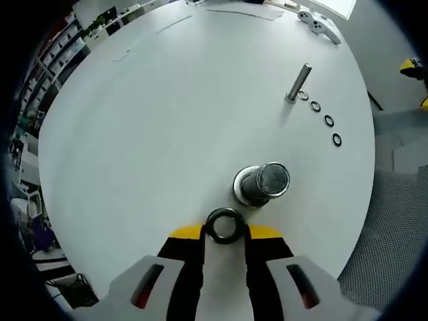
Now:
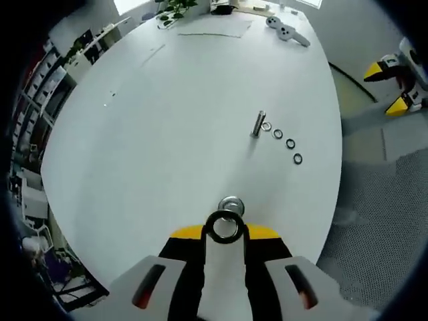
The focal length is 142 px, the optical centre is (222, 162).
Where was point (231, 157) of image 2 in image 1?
[259, 117]
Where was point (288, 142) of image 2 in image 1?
[327, 118]
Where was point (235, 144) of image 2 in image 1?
[265, 104]
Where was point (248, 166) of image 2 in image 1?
[280, 132]
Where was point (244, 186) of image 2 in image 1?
[273, 158]
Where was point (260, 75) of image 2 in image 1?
[293, 51]
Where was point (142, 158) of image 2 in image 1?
[140, 108]
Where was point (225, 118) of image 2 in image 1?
[254, 76]
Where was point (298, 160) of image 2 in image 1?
[337, 141]
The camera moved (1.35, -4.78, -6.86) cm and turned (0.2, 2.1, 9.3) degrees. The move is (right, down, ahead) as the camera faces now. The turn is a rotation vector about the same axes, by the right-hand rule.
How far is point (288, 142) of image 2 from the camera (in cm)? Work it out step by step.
In image 1: (327, 118)
Lens distortion: too large to triangulate
Depth ≈ 22.5 cm
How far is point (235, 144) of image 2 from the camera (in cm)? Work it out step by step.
In image 1: (265, 104)
Lens distortion: too large to triangulate
Depth ≈ 22.7 cm
